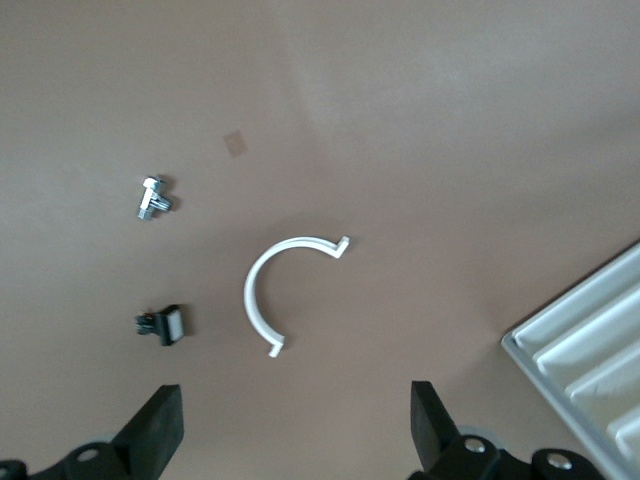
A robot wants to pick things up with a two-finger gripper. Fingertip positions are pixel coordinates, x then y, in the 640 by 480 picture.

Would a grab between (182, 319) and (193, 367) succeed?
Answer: No

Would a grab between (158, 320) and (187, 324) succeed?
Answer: Yes

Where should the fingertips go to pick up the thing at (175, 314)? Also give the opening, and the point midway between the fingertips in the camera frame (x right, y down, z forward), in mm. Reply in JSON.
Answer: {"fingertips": [[169, 298], [176, 347]], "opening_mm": 76, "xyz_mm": [-214, 113, 552]}

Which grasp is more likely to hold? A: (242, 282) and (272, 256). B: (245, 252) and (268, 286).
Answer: B

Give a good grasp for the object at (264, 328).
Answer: [[248, 260], [267, 271]]

